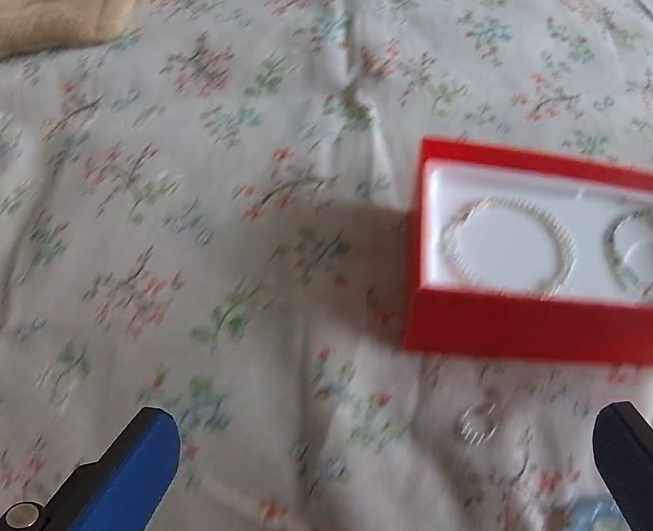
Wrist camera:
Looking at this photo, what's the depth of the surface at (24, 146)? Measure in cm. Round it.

35 centimeters from the camera.

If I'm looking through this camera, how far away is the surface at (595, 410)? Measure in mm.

Maybe 204 millimeters.

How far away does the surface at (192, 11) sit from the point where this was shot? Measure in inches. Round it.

Close to 15 inches.

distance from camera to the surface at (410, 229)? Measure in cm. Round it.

I'd estimate 24 centimeters.

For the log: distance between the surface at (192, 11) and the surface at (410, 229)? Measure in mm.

I get 288 millimeters.

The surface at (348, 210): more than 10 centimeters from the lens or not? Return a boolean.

true

